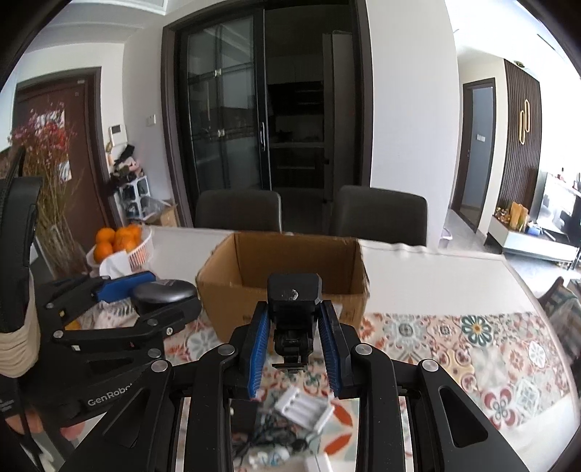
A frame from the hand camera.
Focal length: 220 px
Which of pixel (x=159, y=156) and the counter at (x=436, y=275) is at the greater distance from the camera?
pixel (x=159, y=156)
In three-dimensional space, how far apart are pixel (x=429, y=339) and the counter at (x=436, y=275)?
approx. 22.7 centimetres
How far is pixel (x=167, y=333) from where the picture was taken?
approx. 11.2 centimetres
